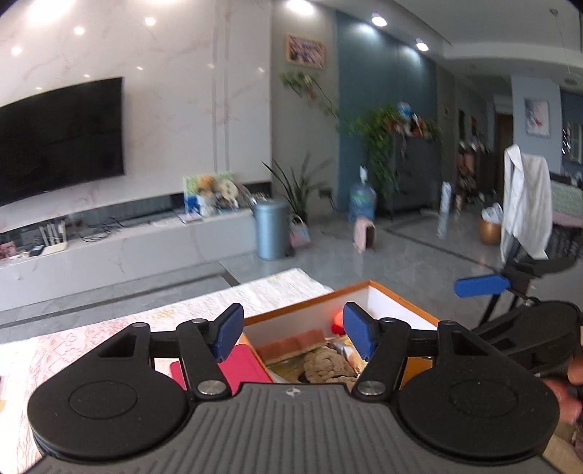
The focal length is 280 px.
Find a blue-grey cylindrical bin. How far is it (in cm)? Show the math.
Location: (272, 214)
Endpoints: (271, 200), (272, 259)
Span in the image = sqrt((272 - 271)**2 + (259 - 200)**2) = 59 px
Physical span ~ 41.1 cm
Depth = focal length * physical span / span in the image = 280 * 41.1 / 59 = 195.1 cm
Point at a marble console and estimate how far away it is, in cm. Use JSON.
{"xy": [164, 245], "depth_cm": 163.5}
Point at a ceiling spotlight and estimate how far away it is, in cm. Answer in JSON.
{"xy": [302, 7], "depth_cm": 180.5}
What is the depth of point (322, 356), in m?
0.358
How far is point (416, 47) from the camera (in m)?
2.709
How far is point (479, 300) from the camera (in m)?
1.342
